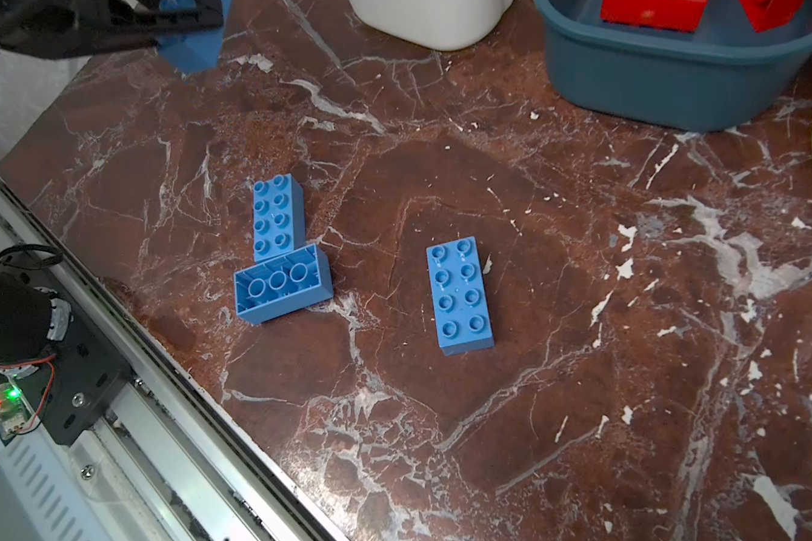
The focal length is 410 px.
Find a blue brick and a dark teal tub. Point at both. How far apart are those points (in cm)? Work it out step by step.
Blue brick: at (454, 262), depth ~ 25.6 cm
Dark teal tub: at (700, 80), depth ~ 21.9 cm
Offset in the image plane ~ 15.5 cm
Depth offset = 25.6 - 21.9 = 3.7 cm
Distance = sqrt(offset in the image plane**2 + depth offset**2) = sqrt(15.5**2 + 3.7**2) = 15.9 cm
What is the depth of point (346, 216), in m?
0.309
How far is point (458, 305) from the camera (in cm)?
24.7
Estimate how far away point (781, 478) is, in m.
0.201
